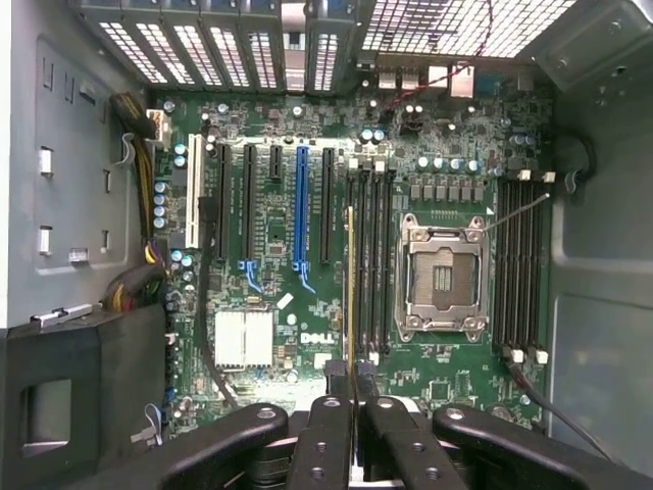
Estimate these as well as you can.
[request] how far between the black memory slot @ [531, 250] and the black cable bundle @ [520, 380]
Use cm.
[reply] Close to 10.4 cm.
